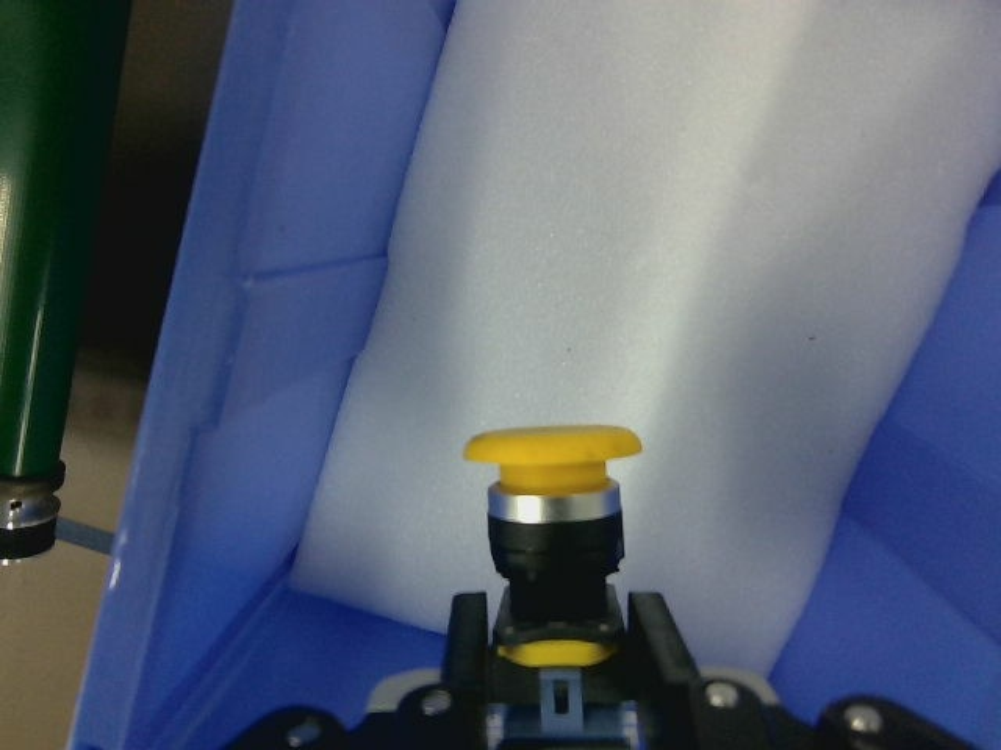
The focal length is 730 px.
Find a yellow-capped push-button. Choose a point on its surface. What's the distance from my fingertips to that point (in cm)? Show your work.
Where the fingertips would meet: pixel (557, 636), depth ≈ 16.0 cm
Yellow-capped push-button: pixel (543, 460), depth ≈ 14.9 cm
Forward = object depth - fingertip depth = 14.9 - 16.0 = -1.1 cm
Right of the fingertips ≈ -0.4 cm
Down from the fingertips ≈ -4.0 cm
Total distance = sqrt(forward^2 + right^2 + down^2) = sqrt((-1.1)^2 + (-0.4)^2 + (-4.0)^2) = 4.2 cm
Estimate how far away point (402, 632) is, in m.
0.260
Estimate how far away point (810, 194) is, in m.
0.228
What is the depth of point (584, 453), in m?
0.150
